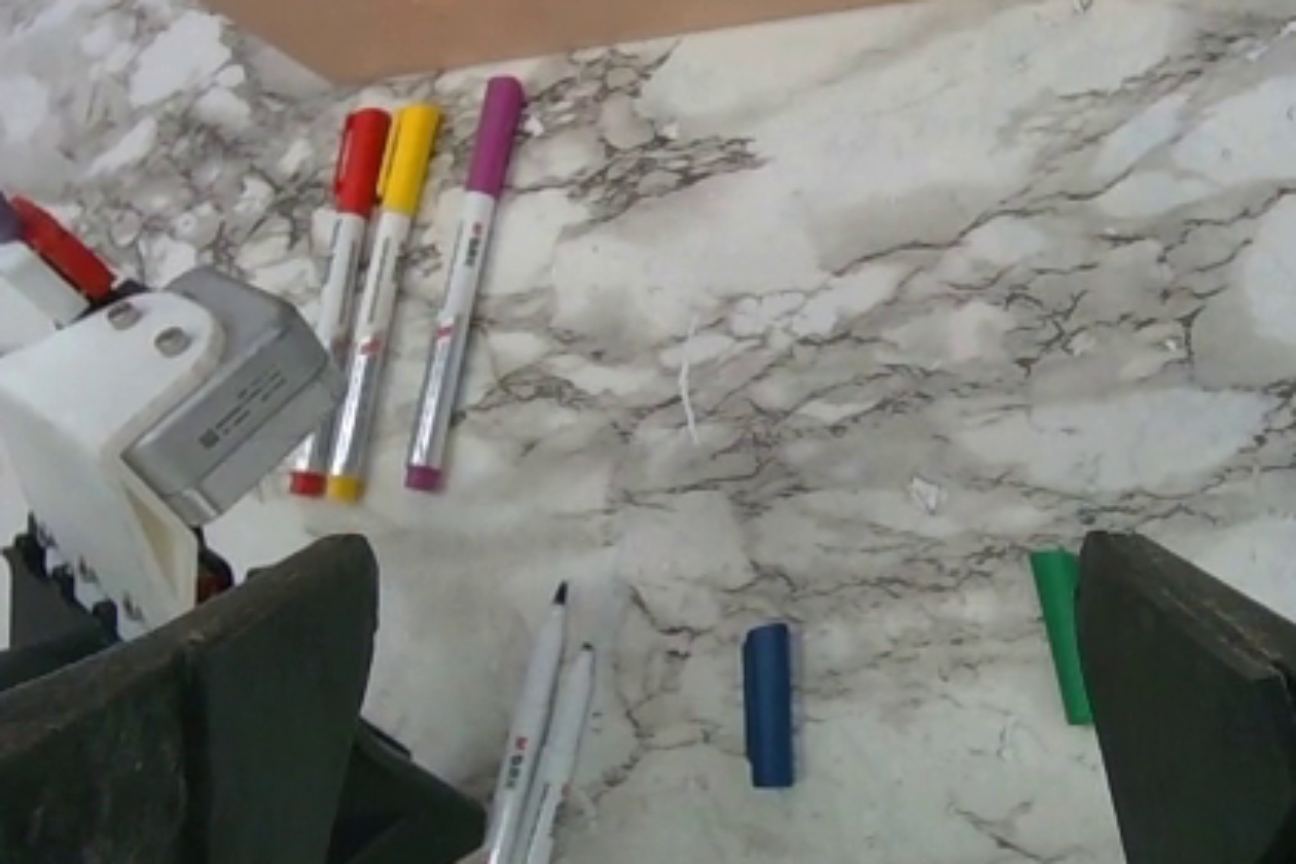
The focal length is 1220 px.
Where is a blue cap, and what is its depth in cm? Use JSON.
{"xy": [763, 652], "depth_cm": 31.8}
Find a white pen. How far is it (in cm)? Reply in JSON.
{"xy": [510, 813], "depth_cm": 34.2}
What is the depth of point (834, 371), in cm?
34.0
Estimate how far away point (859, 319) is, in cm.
34.1
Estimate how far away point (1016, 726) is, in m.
0.30
